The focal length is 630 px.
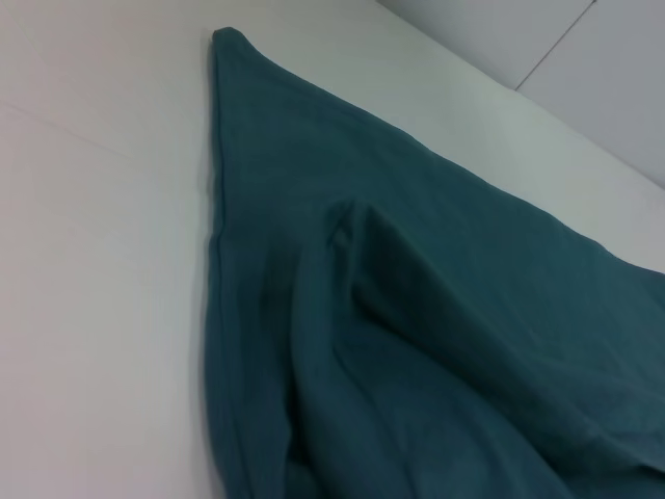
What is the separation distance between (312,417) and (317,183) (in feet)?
0.59

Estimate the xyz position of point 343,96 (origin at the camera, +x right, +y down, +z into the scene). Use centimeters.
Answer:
(1.5, -13.2, 53.0)

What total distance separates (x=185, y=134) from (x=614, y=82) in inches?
31.70

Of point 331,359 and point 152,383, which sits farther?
point 331,359

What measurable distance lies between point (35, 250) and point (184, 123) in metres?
0.14

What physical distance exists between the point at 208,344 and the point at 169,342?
15 millimetres

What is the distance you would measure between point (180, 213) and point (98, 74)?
0.337ft

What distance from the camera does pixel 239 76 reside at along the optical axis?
431 mm

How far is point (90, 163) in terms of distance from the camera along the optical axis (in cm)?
29.0

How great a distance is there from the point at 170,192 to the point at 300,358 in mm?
105

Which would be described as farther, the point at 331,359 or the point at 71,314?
the point at 331,359

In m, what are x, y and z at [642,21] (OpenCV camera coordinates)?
(0.442, -0.324, 0.889)

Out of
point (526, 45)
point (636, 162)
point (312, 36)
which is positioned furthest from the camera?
point (636, 162)

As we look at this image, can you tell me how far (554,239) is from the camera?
1.902 feet

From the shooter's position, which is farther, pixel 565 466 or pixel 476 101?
pixel 476 101

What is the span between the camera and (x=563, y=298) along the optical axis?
0.50 metres

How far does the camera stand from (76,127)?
0.30m

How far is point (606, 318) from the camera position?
52.3 centimetres

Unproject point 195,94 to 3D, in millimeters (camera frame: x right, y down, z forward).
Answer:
(-79, -98, 390)

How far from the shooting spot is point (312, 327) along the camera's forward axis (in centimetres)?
29.3

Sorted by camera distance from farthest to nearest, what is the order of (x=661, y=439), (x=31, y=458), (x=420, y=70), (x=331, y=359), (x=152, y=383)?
(x=420, y=70), (x=661, y=439), (x=331, y=359), (x=152, y=383), (x=31, y=458)

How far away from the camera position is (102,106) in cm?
32.6

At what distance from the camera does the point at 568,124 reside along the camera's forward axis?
98.5 centimetres
